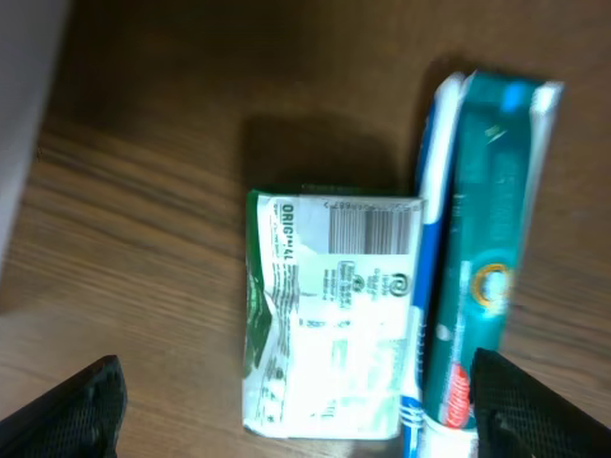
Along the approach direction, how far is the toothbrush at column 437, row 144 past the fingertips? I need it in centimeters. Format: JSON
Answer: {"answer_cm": 6.7}
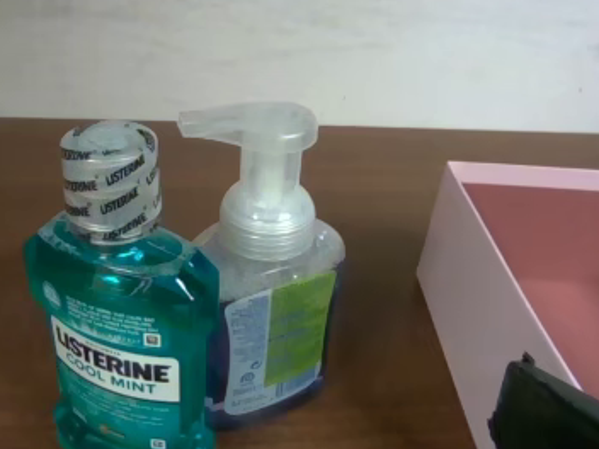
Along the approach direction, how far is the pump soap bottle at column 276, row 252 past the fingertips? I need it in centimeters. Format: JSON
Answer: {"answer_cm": 12.7}
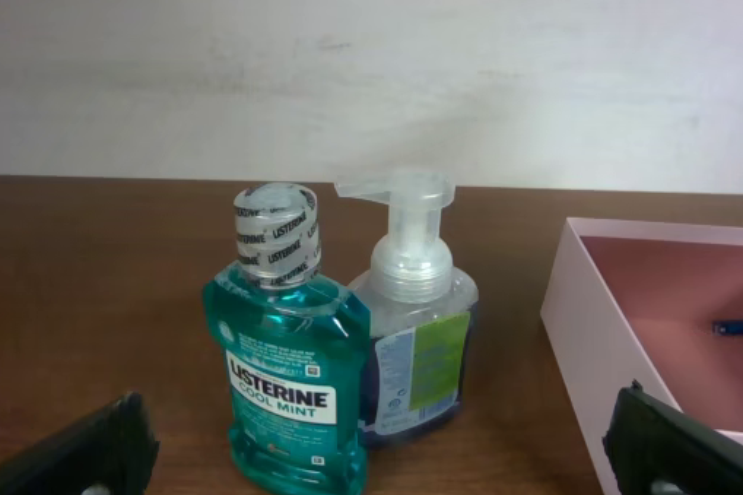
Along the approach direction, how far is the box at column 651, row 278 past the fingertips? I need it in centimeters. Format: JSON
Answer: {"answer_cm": 25.1}
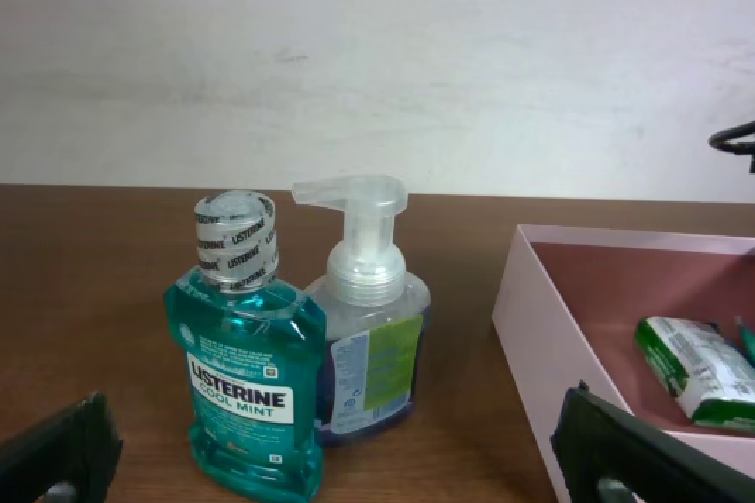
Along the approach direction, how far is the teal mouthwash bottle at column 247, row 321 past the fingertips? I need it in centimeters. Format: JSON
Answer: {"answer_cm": 8.4}
